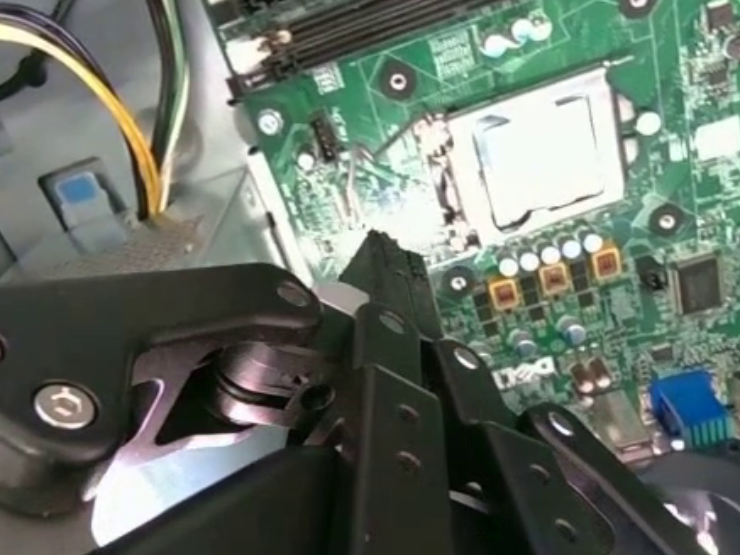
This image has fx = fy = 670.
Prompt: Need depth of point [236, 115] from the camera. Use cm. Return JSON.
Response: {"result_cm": 23.3}

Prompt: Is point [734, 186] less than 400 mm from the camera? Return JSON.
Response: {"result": true}

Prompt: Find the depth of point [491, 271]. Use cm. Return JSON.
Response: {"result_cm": 24.7}

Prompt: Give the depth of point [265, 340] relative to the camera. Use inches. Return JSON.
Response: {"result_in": 4.2}

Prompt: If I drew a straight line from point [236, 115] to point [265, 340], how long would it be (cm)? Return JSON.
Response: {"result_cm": 14.5}

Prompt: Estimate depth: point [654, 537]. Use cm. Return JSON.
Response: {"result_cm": 9.9}

